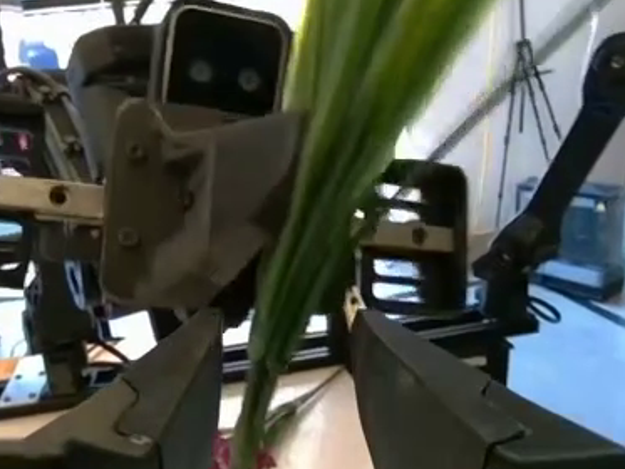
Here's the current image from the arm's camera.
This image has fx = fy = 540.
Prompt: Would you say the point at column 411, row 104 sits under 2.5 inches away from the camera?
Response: Nope

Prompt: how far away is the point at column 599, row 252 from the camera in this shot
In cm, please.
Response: 312.7 centimeters

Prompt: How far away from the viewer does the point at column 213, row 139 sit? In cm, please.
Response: 14.1 centimeters

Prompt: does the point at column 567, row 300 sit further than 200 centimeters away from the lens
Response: Yep

